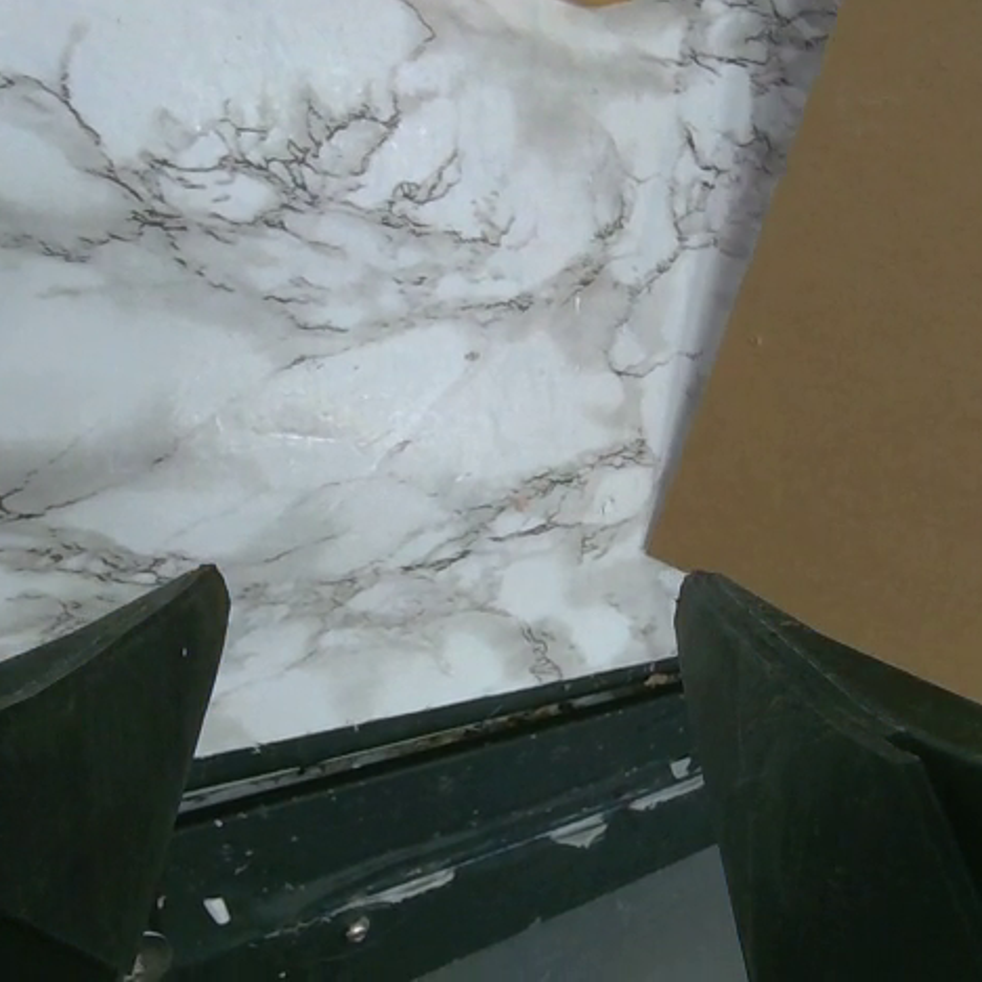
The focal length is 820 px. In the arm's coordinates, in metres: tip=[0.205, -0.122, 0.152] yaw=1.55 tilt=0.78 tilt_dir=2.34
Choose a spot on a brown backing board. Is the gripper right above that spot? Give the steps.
Brown backing board: pixel (920, 458)
Where the gripper would land: (217, 422)
Offset right in the image ≈ 0.229 m
Offset up in the image ≈ -0.027 m
Image right, in the arm's axes = (cos(yaw), sin(yaw)) = (cos(1.55), sin(1.55)) = (0.021, 1.000)
Image up, in the arm's axes = (-sin(yaw), cos(yaw)) = (-1.000, 0.021)
Move = offset right × image right + offset up × image up = 0.229 × (0.021, 1.000) + (-0.027) × (-1.000, 0.021) = (0.032, 0.228) m
Goal = tip + move = (0.205, -0.122) + (0.032, 0.228) = (0.237, 0.106) m
Distance to move = √(0.032² + 0.228²) = 0.230 m
Lined up (within 0.02 m)? 0.230 ≥ 0.02, so no
